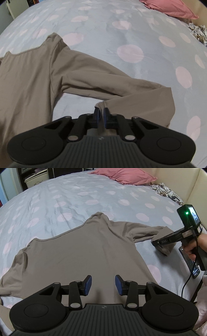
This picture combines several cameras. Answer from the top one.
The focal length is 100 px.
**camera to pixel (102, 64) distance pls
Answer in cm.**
It's about 19.4 cm away.

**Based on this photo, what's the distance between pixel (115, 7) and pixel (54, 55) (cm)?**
Around 40.3 cm.

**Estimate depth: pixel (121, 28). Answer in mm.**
It's about 265 mm away.

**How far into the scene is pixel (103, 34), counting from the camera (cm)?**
The depth is 25.2 cm.

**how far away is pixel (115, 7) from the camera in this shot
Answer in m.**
About 0.362 m from the camera.

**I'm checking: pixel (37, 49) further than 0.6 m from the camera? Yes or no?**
no

